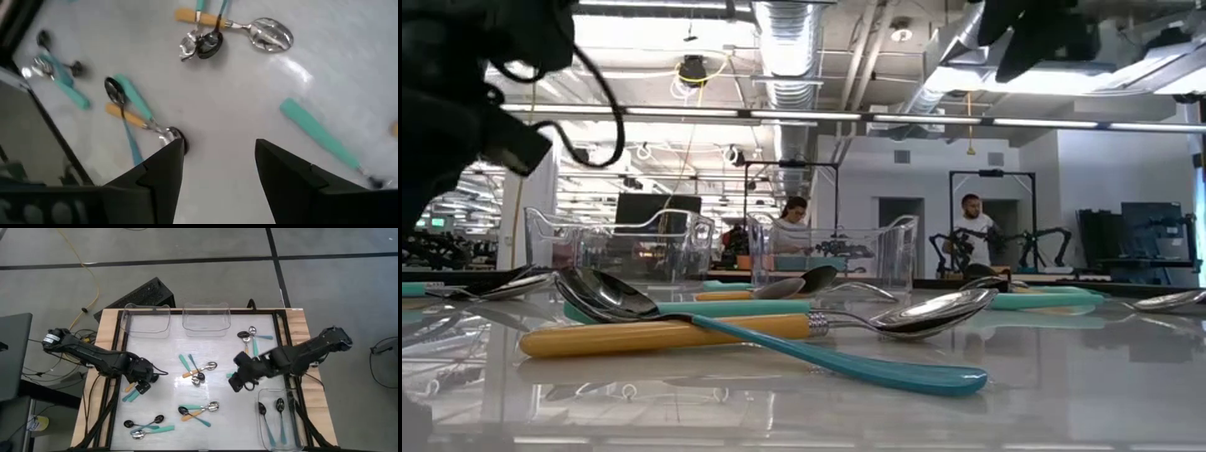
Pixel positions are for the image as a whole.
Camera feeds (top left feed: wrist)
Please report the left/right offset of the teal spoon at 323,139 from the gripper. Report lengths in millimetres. right by 142 millimetres
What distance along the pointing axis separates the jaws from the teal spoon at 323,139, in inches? 4.9 inches
